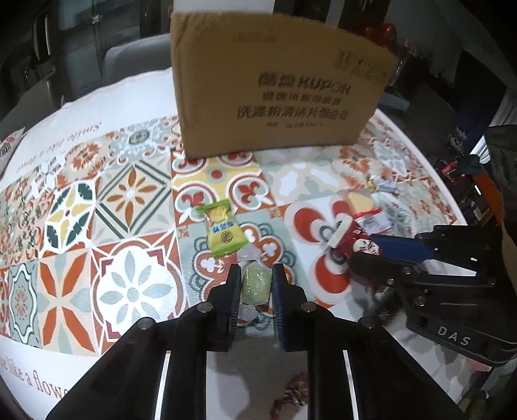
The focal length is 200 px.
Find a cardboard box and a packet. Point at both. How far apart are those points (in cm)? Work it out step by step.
Cardboard box: at (257, 82), depth ≈ 13.7 cm
Packet: at (225, 236), depth ≈ 14.9 cm
Gap across the image ≈ 13.0 cm
Depth gap = 14.9 − 13.7 = 1.2 cm
Distance = √(gap across the image² + depth gap²) = √(13.0² + 1.2²) = 13.1 cm
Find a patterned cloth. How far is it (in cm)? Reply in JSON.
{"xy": [103, 238], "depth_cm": 14.2}
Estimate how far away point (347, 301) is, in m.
0.142
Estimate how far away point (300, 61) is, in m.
0.125
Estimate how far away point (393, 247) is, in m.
0.128
